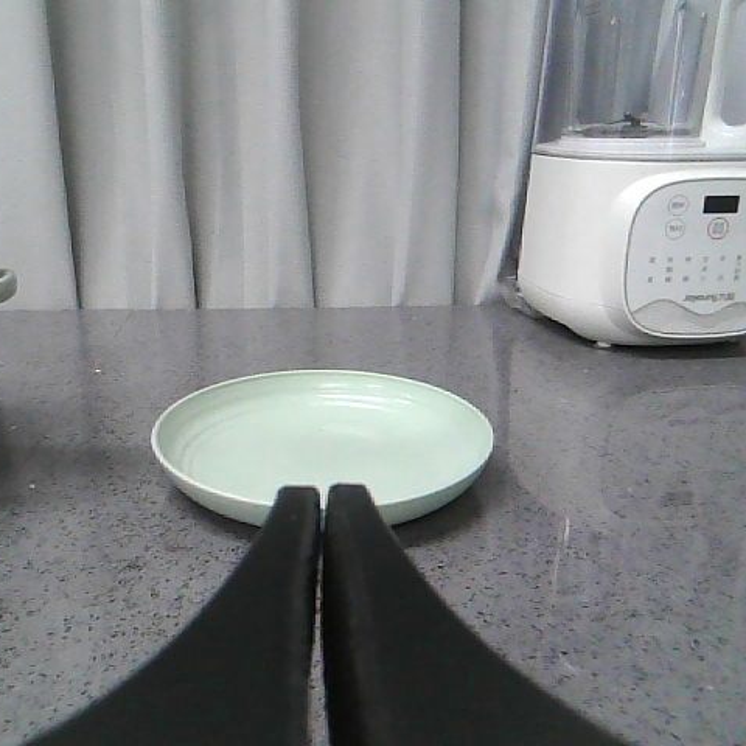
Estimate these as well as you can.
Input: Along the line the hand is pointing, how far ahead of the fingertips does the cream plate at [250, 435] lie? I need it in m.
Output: Around 0.321 m forward.
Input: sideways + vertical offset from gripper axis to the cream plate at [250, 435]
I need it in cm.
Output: Move the gripper 4.1 cm left and 14.8 cm down.
